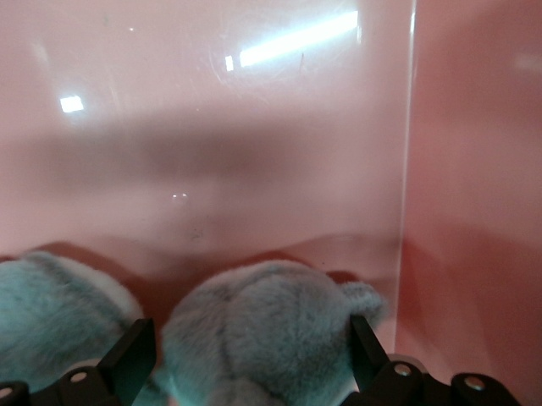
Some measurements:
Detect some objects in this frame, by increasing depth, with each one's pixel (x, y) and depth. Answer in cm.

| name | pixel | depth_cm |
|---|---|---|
| gray plush toy | [267, 333] | 13.2 |
| gray plush toy | [58, 315] | 14.0 |

